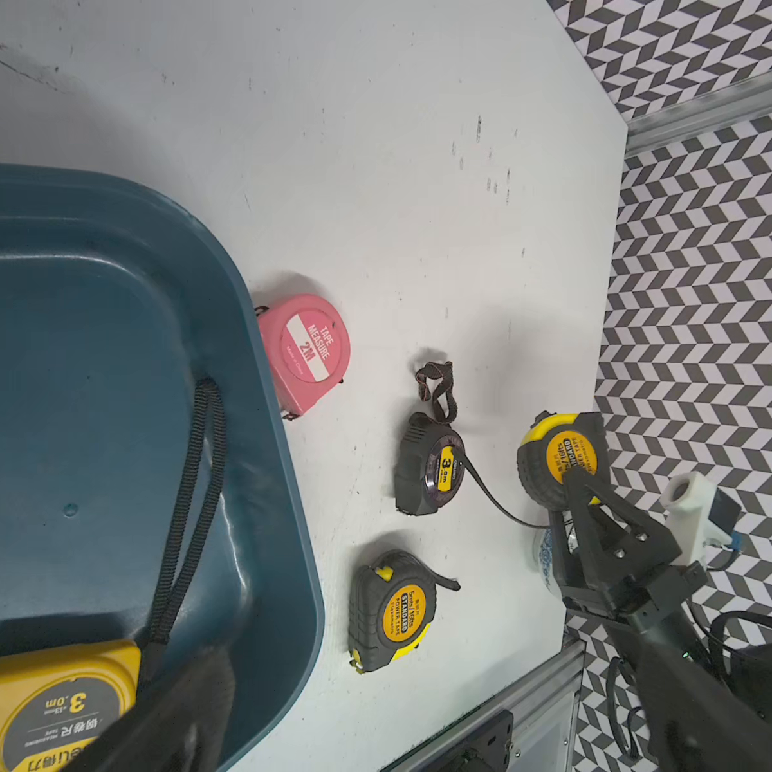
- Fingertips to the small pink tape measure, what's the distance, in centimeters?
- Something like 21.6 centimetres.
